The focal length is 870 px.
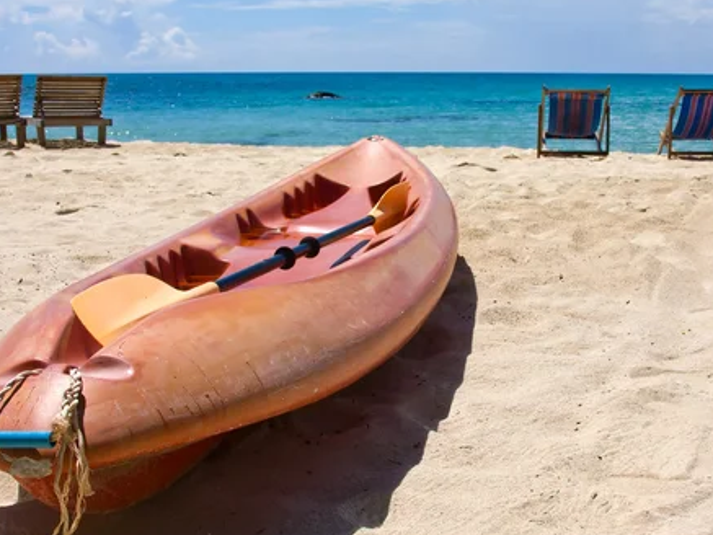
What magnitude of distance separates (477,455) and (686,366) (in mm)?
1099

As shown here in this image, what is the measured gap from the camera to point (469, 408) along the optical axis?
3.02 m

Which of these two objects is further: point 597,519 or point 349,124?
point 349,124

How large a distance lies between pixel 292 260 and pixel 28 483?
4.54 ft

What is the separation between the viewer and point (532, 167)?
7.56 metres

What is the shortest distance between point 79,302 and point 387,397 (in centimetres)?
113

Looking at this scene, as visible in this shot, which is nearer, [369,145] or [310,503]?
[310,503]

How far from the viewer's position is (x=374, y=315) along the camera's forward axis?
2.74 meters

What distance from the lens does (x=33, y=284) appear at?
4244 millimetres

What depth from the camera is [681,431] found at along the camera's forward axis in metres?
2.83

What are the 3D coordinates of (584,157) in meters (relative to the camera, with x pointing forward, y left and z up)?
(8.88, -2.34, 1.13)

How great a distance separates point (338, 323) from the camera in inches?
102

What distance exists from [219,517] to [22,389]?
26.4 inches

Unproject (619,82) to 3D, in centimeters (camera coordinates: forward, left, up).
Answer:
(7440, -2253, 1589)

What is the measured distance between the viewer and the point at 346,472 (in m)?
2.62

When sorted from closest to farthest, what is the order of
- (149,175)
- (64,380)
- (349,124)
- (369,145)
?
1. (64,380)
2. (369,145)
3. (149,175)
4. (349,124)

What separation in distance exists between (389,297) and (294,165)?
523cm

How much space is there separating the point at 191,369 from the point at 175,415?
0.46 feet

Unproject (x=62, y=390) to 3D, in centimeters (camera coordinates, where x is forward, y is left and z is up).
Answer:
(200, 68, -28)

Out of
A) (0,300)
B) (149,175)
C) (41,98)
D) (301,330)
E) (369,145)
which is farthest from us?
(41,98)

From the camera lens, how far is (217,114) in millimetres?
25222

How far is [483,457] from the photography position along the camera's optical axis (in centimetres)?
271

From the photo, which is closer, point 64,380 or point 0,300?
point 64,380
